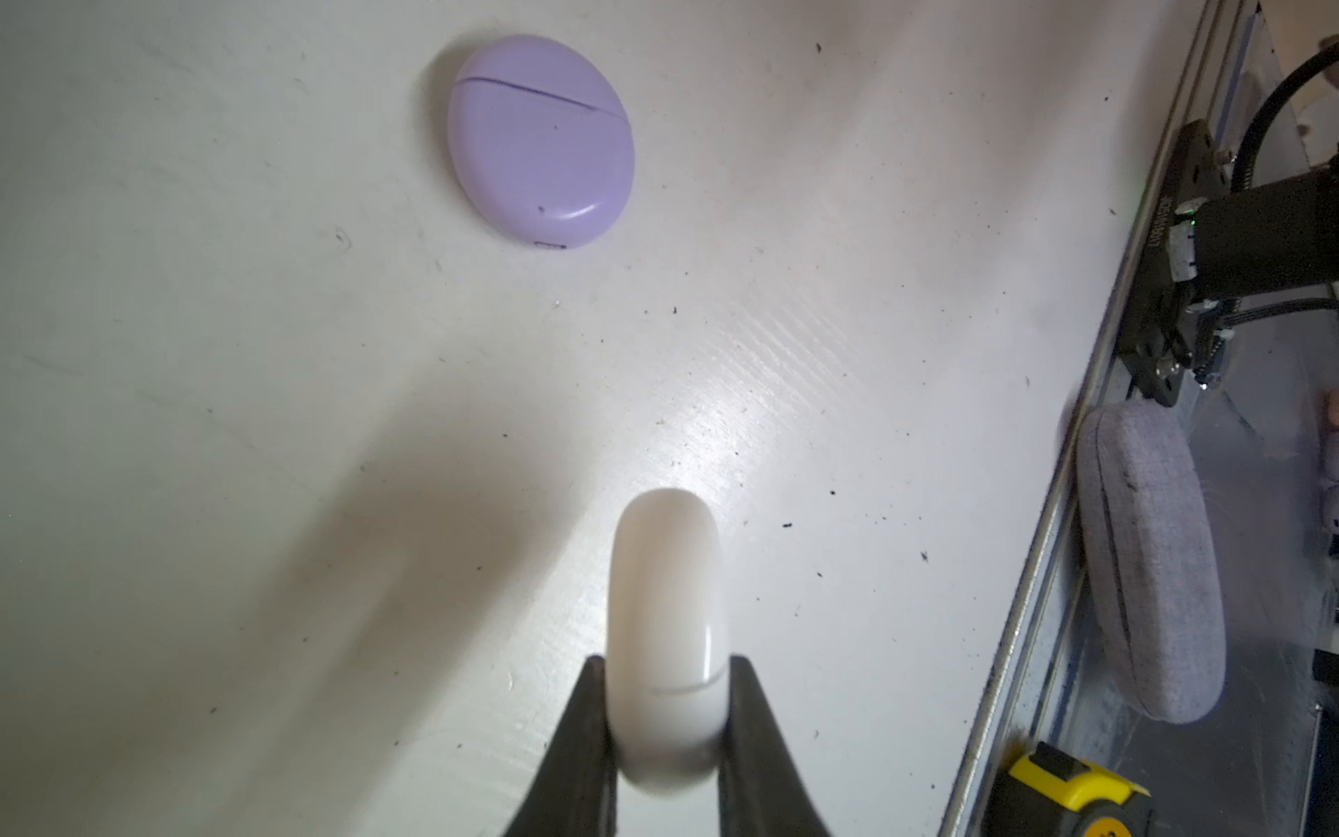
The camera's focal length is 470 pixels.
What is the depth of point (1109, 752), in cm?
28.2
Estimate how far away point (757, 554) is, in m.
0.174
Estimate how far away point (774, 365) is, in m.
0.177
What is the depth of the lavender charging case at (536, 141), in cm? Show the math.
Actual span ≈ 4.8 cm
Opposite edges: (448, 144), (633, 139)
Apparent span = √((633 − 448)² + (144 − 139)²) = 185 px
Depth = focal length × actual span / apparent span = 470 × 4.8 / 185 = 12.2 cm
